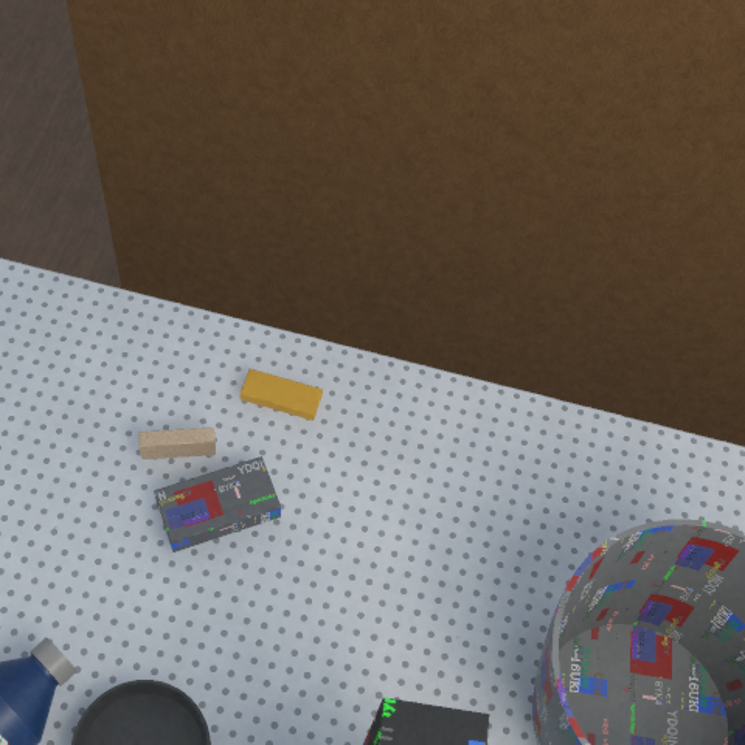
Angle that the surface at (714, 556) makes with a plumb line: 6°
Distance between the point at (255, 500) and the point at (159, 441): 8.1 centimetres
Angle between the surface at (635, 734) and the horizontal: 0°
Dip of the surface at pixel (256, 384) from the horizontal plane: 0°
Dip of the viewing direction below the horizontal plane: 61°
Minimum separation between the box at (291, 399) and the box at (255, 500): 4.7 centimetres
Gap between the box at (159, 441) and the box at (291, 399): 3.8 centimetres
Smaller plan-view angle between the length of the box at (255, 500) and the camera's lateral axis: 22°
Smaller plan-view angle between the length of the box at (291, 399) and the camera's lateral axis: 15°
